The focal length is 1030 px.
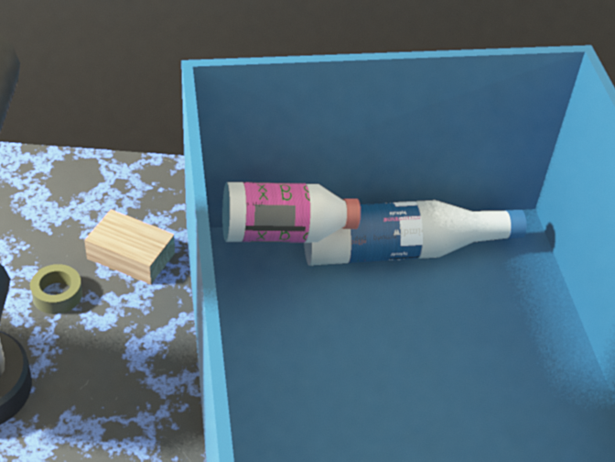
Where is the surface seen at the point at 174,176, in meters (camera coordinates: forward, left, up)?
(1.168, 0.151, 0.062)

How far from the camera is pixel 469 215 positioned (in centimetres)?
108.0

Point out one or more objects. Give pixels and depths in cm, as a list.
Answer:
- bottle (285,213): 98.2 cm
- block (130,247): 105.0 cm

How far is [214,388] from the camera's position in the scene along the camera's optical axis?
708 millimetres

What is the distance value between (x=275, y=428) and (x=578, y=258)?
358mm

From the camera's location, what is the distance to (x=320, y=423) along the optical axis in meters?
0.950

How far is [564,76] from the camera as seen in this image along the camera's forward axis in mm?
1027

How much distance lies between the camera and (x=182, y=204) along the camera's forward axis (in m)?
1.137

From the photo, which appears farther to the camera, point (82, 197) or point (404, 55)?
point (82, 197)

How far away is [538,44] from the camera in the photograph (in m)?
1.336

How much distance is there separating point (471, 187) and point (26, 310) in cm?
48.6

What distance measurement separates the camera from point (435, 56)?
98.7 centimetres

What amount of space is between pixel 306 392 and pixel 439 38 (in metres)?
0.568

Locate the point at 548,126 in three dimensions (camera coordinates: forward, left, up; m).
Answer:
(1.074, -0.250, 0.108)

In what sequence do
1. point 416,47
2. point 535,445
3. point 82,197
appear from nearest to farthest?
1. point 535,445
2. point 82,197
3. point 416,47

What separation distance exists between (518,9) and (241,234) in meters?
0.535

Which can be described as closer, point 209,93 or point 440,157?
point 209,93

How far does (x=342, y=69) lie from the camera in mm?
980
